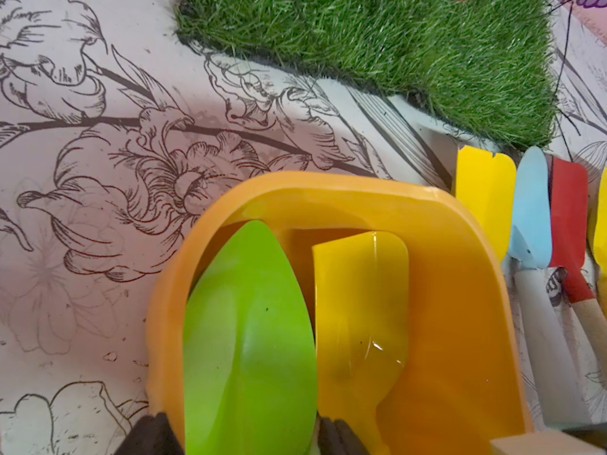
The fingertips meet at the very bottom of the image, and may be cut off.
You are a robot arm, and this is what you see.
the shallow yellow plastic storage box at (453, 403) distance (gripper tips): 0.126 metres.
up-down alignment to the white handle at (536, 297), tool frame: Down: 0.085 metres.
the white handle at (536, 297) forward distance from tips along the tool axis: 0.167 metres.
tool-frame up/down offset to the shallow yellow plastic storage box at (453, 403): Down: 0.059 metres.
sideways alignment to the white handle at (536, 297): Right: 0.215 metres.
